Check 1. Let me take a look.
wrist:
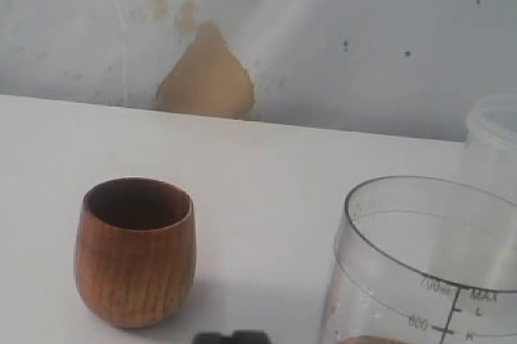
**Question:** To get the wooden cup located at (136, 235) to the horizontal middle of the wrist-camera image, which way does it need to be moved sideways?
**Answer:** right

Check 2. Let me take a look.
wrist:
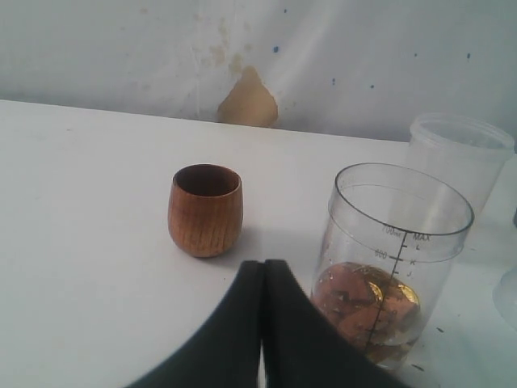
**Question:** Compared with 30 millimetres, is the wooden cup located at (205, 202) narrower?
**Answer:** no

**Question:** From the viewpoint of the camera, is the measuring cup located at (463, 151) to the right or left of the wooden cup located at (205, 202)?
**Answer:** right

